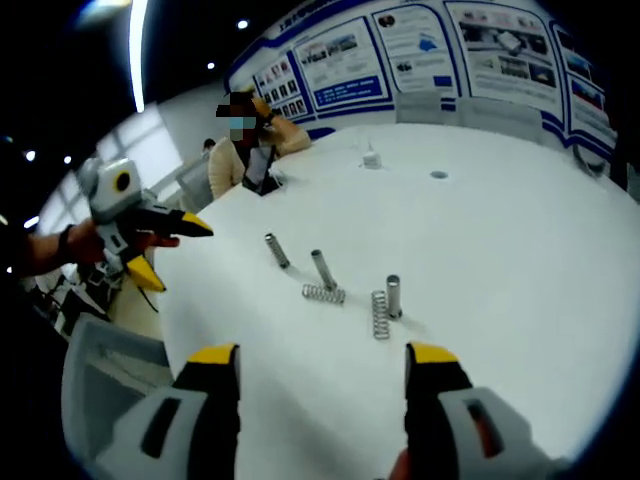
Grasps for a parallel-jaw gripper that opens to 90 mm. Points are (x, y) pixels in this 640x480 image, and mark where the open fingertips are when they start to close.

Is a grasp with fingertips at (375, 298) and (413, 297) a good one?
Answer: Yes

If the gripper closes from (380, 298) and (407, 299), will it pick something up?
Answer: Yes

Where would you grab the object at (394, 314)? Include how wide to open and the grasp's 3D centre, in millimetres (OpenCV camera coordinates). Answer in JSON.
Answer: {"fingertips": [[367, 301], [420, 298]], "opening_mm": 51, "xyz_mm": [66, 49, 184]}

